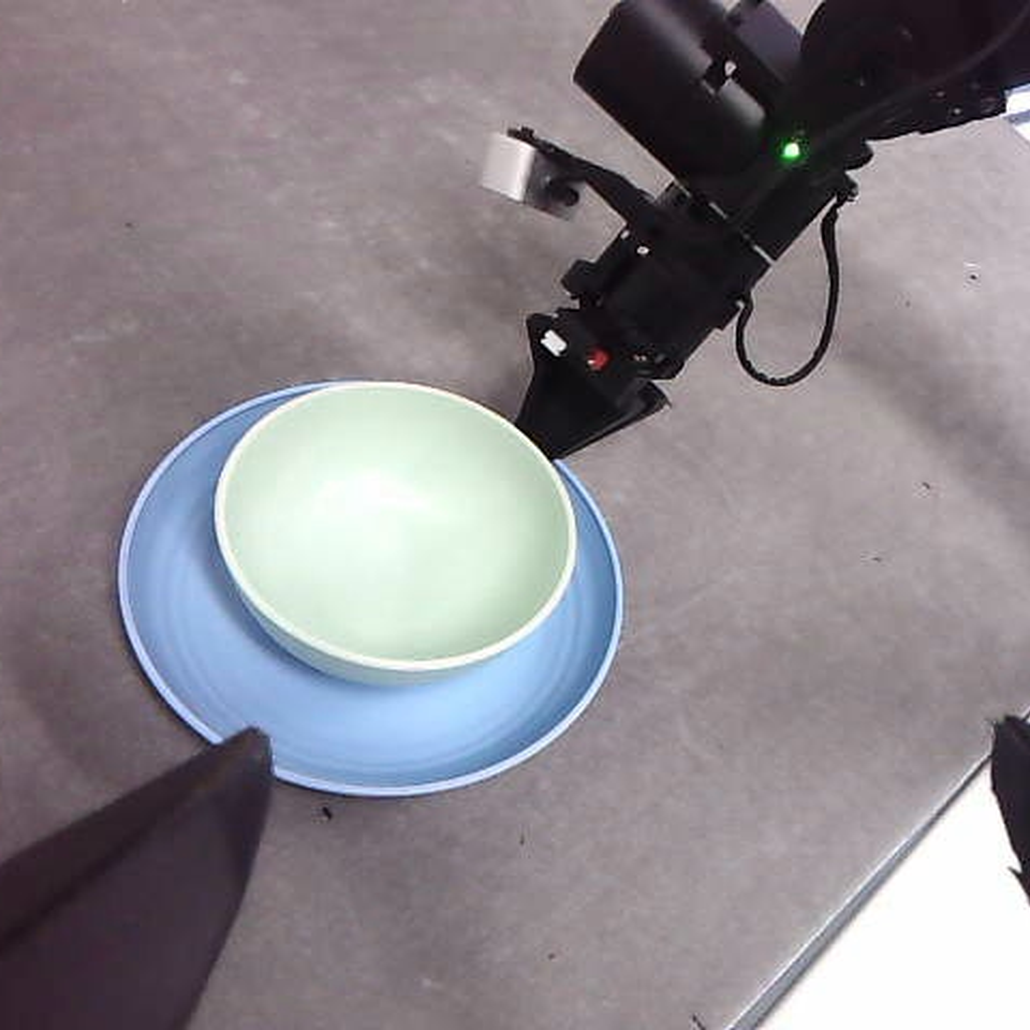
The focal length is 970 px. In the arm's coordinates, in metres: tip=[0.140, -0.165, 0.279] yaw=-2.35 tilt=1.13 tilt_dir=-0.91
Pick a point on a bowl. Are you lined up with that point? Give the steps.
Bowl: at (398, 531)
Spot straight below the gripper: below the picture
Gap right in the picture: about -0.049 m
Gap up in the picture: about 0.232 m
Picture right, in the arm's axes = (cos(yaw), sin(yaw)) = (cos(-2.35), sin(-2.35)) = (-0.703, -0.711)
Picture up, in the arm's axes = (-sin(yaw), cos(yaw)) = (0.711, -0.703)
Move = gap right * picture right + gap up * picture up = -0.049 * (-0.703, -0.711) + 0.232 * (0.711, -0.703) = (0.199, -0.128) m
Goal = tip + move = (0.140, -0.165) + (0.199, -0.128) = (0.339, -0.293) m
Distance to move = sqrt(0.199^2 + (-0.128)^2) = 0.237 m
Lined up (within 0.02 m)? 0.237 >= 0.02, so no
